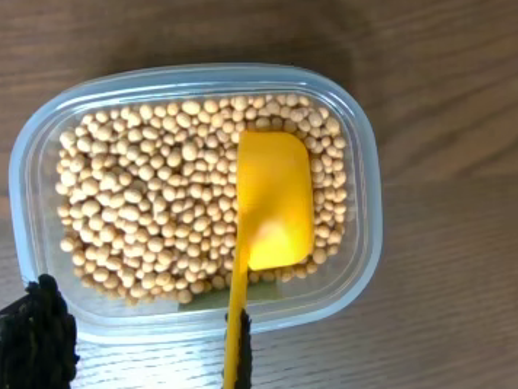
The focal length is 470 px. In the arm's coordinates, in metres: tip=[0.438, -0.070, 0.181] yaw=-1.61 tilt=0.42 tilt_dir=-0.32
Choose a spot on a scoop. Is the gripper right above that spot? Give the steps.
Scoop: at (272, 172)
Spot straight below the gripper: (257, 213)
Gap right in the picture ≈ 0.006 m
Gap up in the picture ≈ 0.017 m
Picture right, in the arm's axes = (cos(yaw), sin(yaw)) = (cos(-1.61), sin(-1.61)) = (-0.039, -0.999)
Picture up, in the arm's axes = (-sin(yaw), cos(yaw)) = (0.999, -0.039)
Move = gap right × picture right + gap up × picture up = 0.006 × (-0.039, -0.999) + 0.017 × (0.999, -0.039) = (0.017, -0.007) m
New position = tip + move = (0.438, -0.070) + (0.017, -0.007) = (0.455, -0.077) m
Distance to move = √(0.017² + (-0.007)²) = 0.018 m
Lined up (within 0.02 m)? 0.018 < 0.02, so yes
